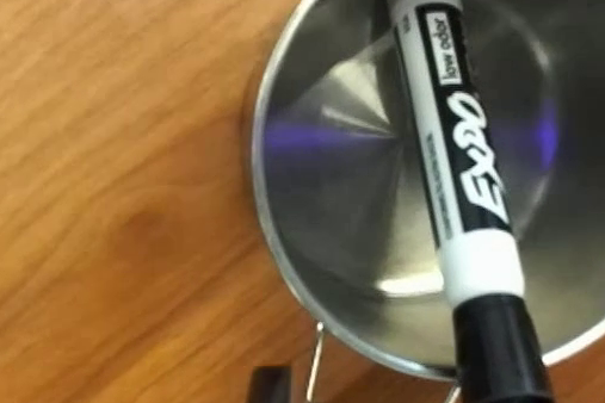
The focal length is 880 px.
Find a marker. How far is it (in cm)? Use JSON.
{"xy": [504, 378], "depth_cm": 16.5}
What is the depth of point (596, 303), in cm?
19.0
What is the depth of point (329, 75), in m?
0.227
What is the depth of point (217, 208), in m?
0.230
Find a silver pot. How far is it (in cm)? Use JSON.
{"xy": [578, 38], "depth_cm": 20.2}
